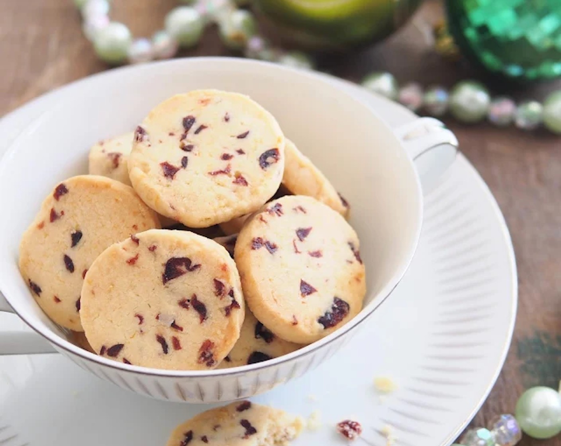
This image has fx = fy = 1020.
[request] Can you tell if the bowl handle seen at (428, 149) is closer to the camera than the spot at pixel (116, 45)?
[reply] yes
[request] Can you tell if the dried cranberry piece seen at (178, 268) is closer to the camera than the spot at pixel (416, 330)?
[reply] yes
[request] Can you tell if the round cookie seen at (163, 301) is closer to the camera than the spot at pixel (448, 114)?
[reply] yes
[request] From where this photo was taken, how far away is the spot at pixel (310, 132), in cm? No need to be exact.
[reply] 32
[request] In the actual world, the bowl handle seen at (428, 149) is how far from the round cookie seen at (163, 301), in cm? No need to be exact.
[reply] 9
